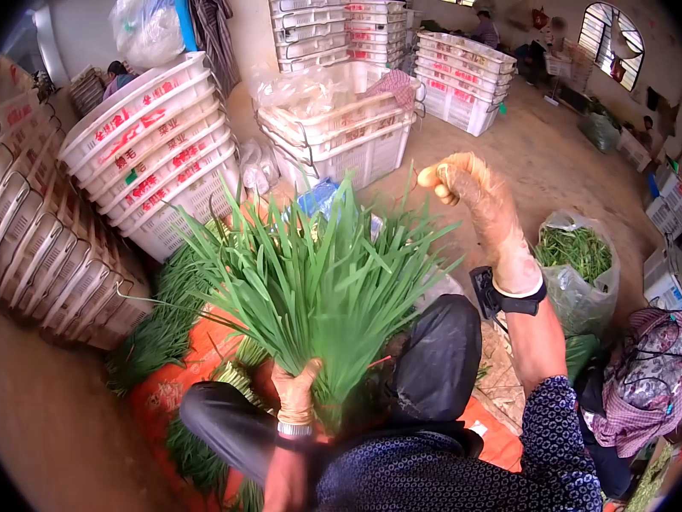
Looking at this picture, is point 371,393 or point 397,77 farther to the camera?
point 397,77

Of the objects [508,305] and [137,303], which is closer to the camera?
[508,305]

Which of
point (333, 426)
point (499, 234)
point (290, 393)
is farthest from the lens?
point (333, 426)

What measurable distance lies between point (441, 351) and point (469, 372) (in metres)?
0.088

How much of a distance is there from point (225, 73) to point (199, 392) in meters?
1.222

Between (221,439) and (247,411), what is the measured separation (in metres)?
0.093

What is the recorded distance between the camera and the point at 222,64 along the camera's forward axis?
33.57 inches

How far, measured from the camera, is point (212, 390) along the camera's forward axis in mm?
452

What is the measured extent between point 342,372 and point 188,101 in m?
0.980

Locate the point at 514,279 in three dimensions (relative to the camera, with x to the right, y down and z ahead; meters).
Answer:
(0.187, 0.025, 0.239)

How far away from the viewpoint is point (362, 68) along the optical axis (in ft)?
3.832

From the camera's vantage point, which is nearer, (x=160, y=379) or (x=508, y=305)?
(x=508, y=305)

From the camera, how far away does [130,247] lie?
2.797 feet

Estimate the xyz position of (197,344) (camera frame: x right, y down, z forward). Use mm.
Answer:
(-567, 347, 885)

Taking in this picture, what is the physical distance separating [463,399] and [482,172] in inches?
17.93

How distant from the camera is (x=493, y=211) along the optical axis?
0.212 metres

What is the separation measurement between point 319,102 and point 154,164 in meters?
0.650

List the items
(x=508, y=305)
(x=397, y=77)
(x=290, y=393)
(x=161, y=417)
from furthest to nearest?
(x=397, y=77)
(x=161, y=417)
(x=290, y=393)
(x=508, y=305)

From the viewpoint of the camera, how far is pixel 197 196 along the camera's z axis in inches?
39.61

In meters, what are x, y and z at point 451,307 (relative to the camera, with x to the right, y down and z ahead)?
(0.233, 0.109, 0.514)

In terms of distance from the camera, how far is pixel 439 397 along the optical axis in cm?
45.0

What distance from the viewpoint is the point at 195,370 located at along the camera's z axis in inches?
32.49

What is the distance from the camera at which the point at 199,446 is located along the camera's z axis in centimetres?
62.8
